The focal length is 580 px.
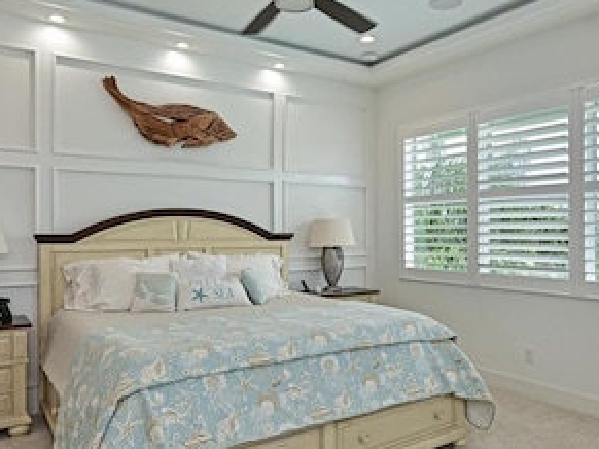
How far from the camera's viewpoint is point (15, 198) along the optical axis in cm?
426

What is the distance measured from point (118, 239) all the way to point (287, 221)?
1.56m

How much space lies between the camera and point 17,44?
4.23 metres

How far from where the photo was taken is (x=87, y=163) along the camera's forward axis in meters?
4.50

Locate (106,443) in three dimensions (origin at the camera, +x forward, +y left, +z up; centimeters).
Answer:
(233, 75, -86)

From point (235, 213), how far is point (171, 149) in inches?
30.2

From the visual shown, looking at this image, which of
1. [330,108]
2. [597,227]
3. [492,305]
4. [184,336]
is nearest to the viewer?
[184,336]

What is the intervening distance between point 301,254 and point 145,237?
4.94 ft

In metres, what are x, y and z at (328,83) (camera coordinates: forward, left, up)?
(5.73, -0.30, 1.38)

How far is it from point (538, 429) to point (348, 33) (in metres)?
3.31

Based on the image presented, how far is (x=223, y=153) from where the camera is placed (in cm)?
511

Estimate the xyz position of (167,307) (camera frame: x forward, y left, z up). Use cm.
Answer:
(393, 86, -55)

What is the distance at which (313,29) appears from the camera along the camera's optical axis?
15.6ft

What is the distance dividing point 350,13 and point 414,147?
2.47 m

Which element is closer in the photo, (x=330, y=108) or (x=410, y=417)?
(x=410, y=417)

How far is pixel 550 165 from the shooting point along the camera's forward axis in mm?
4250

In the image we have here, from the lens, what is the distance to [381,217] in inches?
234

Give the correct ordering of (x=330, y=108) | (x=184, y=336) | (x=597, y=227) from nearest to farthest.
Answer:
(x=184, y=336), (x=597, y=227), (x=330, y=108)

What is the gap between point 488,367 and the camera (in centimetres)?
478

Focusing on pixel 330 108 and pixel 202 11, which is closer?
pixel 202 11

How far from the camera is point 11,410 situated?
379 cm

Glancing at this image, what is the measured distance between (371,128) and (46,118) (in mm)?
3083

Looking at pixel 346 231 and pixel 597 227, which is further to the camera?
pixel 346 231
